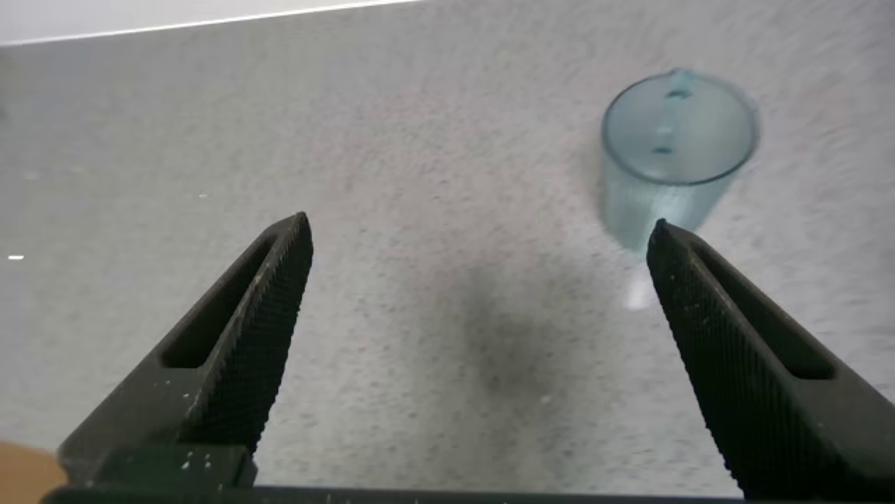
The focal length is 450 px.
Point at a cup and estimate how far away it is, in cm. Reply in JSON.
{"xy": [681, 118], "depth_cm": 31.6}
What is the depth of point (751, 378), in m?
0.079
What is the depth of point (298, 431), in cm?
35.1
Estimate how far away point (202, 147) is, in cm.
53.3
